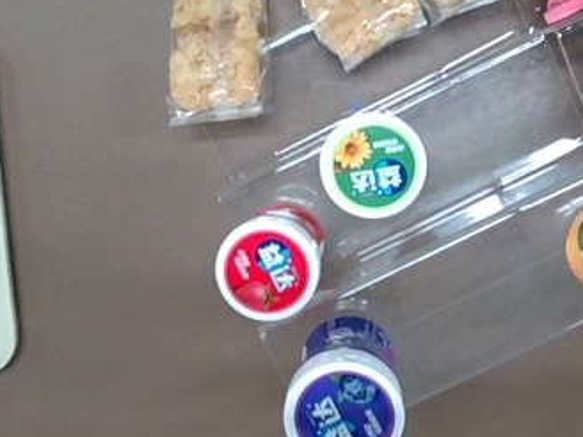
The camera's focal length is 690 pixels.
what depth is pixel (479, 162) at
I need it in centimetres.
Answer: Around 51 centimetres
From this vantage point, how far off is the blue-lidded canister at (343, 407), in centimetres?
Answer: Around 31 centimetres
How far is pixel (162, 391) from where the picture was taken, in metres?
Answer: Around 0.57 metres
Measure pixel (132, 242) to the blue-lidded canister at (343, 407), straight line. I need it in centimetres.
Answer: Around 29 centimetres
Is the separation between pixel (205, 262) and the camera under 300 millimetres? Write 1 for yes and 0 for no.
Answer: 0
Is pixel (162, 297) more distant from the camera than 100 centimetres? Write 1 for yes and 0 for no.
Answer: 0
